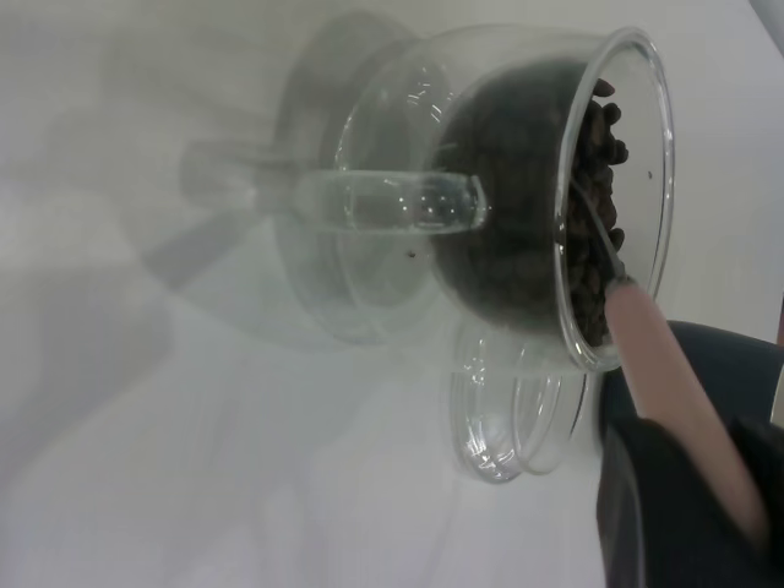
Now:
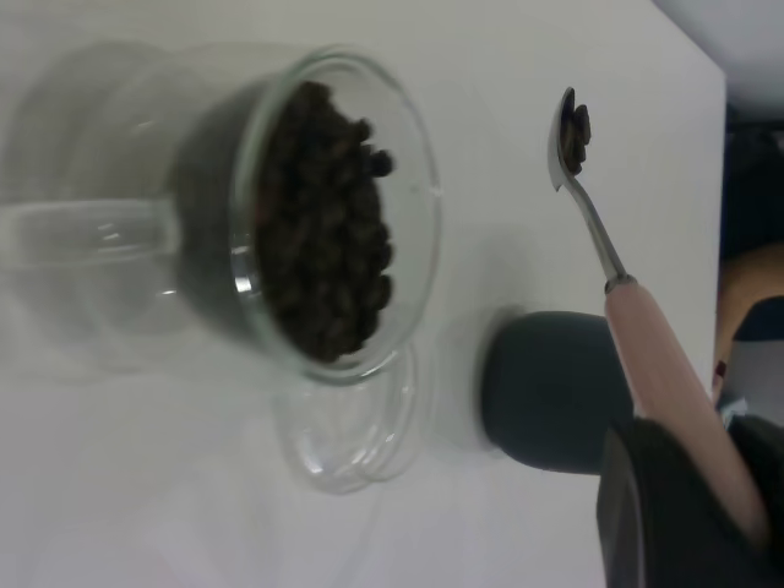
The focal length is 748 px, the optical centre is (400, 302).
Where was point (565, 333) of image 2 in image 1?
[691, 344]
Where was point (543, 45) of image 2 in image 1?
[673, 56]
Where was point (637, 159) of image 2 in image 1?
[733, 178]
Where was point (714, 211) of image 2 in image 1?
out of view
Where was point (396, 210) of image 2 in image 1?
hidden
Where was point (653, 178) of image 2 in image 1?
[743, 198]
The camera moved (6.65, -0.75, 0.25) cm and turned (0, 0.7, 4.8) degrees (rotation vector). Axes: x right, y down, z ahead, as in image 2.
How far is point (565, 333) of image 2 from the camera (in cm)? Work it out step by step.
In image 1: (691, 344)
Lens distortion: small
Corrected for the turn = (691, 344) rotated by (0, -0.7, -4.8) degrees = (683, 320)
Shift in x = 683 − 565 = 118 px
Pixels from centre = 683 − 400 = 283 px
Depth = (focal length × move right − pixels from centre × move ahead) / shift = (748 × 6.65 − 283 × 0.25) / 118 = (4974.2 − 70.75) / 118 = 4903.45 / 118 = 41.6 cm
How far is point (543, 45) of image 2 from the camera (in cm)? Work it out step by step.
In image 1: (673, 56)
Lens distortion: small
Corrected for the turn = (673, 56) rotated by (0, -0.7, -4.8) degrees = (641, 36)
Shift in x = 641 − 543 = 98 px
Pixels from centre = 641 − 400 = 241 px
Depth = (focal length × move right − pixels from centre × move ahead) / shift = (748 × 6.65 − 241 × 0.25) / 98 = (4974.2 − 60.25) / 98 = 4913.95 / 98 = 50.1 cm
